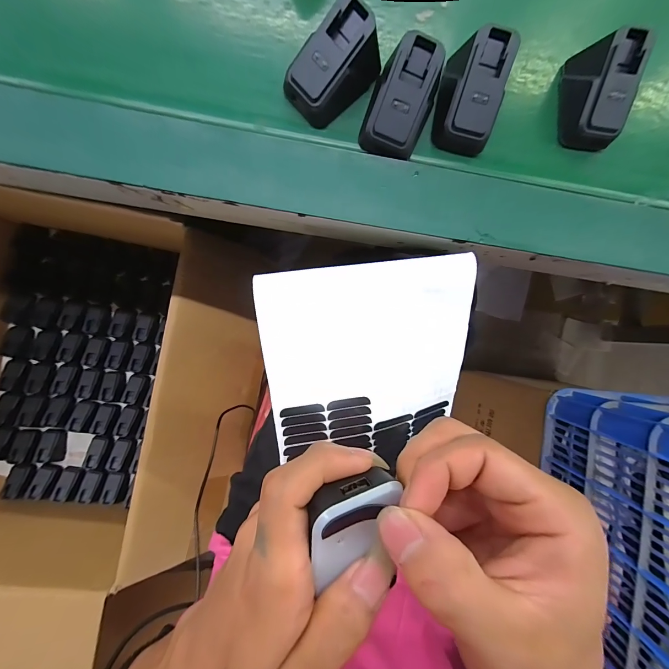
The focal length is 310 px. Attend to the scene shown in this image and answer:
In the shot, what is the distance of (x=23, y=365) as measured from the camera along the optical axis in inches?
25.50

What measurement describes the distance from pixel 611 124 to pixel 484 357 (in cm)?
100.9

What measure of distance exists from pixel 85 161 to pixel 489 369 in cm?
120.1

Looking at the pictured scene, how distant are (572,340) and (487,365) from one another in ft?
0.875

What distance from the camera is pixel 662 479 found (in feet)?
1.364

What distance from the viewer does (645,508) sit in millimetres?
417

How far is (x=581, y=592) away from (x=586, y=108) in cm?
30.1

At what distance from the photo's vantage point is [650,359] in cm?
99.6

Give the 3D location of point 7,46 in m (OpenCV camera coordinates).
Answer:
(-1.080, -0.951, 1.039)

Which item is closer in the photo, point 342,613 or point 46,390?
point 342,613

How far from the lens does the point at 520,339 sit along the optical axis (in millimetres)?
1072

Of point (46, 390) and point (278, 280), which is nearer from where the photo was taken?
point (278, 280)

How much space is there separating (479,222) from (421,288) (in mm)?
66

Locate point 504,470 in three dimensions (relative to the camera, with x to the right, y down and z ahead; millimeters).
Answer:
(67, 54, 124)

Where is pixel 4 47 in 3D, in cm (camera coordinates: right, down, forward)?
(-109.2, -94.8, 104.0)

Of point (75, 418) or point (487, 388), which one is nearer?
point (75, 418)

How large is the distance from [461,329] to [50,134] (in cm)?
41.2

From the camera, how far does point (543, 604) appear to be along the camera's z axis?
113mm

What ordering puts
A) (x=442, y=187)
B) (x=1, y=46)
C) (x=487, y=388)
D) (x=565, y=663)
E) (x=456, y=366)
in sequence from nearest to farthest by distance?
1. (x=565, y=663)
2. (x=442, y=187)
3. (x=456, y=366)
4. (x=487, y=388)
5. (x=1, y=46)

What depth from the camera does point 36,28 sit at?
1080 mm

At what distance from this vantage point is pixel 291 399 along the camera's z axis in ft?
0.854

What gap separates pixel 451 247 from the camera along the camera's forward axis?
261 millimetres

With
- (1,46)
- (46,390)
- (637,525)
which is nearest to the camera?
(637,525)
